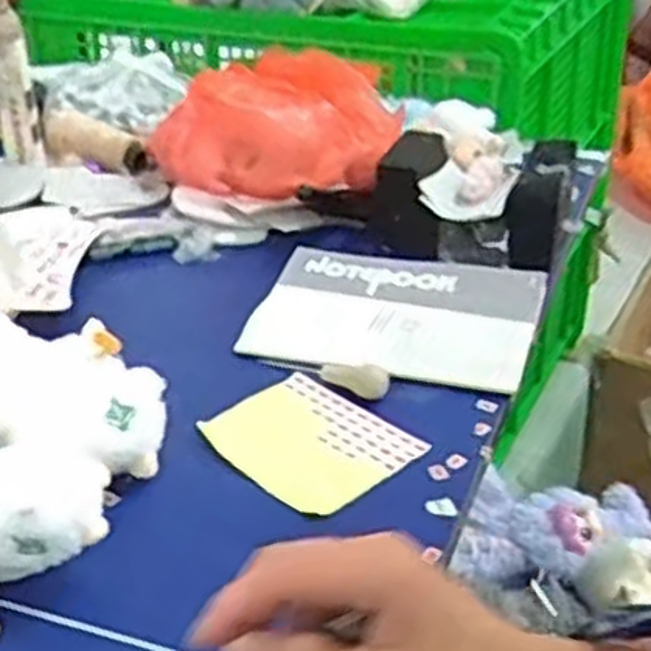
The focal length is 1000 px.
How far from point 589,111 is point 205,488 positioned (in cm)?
101.0

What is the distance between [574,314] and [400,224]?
0.93m

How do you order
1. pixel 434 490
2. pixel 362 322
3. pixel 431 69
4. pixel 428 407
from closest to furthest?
1. pixel 434 490
2. pixel 428 407
3. pixel 362 322
4. pixel 431 69

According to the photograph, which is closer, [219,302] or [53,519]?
[53,519]

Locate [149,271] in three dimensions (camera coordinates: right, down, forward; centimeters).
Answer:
(-14.2, -4.3, 81.4)

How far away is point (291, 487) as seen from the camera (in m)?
0.59

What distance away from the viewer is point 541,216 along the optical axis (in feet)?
2.65

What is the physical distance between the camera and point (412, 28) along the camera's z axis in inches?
42.52

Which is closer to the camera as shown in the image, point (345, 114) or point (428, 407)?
point (428, 407)

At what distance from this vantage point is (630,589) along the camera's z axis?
0.82 m

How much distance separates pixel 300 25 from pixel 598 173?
1.196ft

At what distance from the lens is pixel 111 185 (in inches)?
37.73

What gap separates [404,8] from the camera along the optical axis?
3.800 feet

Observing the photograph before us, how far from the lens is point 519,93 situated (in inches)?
43.68

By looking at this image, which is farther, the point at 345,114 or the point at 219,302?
the point at 345,114

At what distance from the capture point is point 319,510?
1.863 feet

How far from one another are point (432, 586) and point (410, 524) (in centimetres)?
19.9

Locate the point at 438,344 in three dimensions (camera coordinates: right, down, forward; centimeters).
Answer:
(7.8, 1.3, 69.4)

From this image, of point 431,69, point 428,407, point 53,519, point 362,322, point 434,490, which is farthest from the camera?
point 431,69

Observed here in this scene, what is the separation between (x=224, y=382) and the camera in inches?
26.42

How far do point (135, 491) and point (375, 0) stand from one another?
0.74m

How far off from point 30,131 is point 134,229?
13.2 cm

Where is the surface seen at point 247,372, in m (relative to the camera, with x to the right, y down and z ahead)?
(-0.054, 0.033, 0.692)
